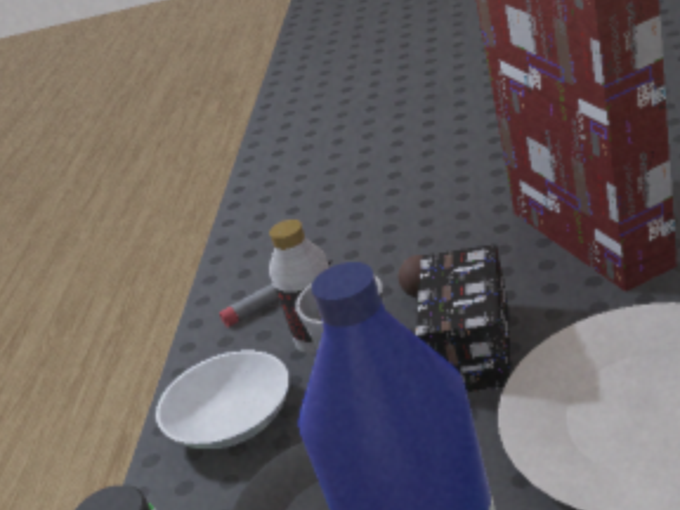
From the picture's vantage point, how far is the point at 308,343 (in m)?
0.957

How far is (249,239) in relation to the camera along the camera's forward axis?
1.186 metres

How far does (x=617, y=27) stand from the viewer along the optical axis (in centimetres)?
79.7

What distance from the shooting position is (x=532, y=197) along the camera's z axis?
3.351 ft

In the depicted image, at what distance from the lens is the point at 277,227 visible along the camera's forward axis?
3.038 ft

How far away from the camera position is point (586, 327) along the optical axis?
867 millimetres

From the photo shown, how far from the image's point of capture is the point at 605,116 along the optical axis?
830 mm

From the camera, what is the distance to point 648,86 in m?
0.832
